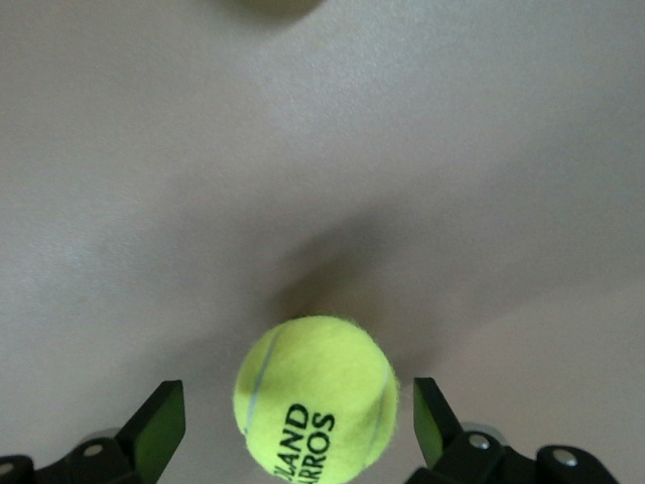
1. Which direction and how far sideways to align the fingertips with the tennis ball seen at (316, 393)?
8 millimeters to the right
2. the depth at the tennis ball seen at (316, 393)?
(a) 87 millimeters (b) 141 millimeters (c) 229 millimeters (d) 370 millimeters
(b) 141 millimeters
